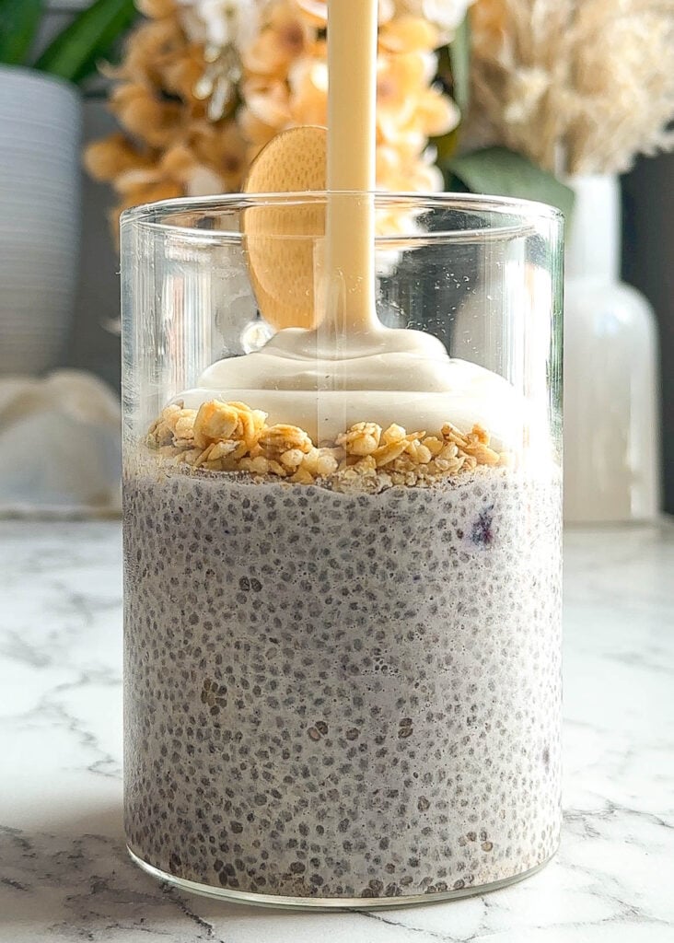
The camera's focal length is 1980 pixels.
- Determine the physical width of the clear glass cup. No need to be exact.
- 8 cm
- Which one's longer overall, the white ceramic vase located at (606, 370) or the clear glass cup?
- The white ceramic vase
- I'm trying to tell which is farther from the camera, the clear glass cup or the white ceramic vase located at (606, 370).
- The white ceramic vase
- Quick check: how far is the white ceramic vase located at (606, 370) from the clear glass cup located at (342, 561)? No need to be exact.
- 55 cm
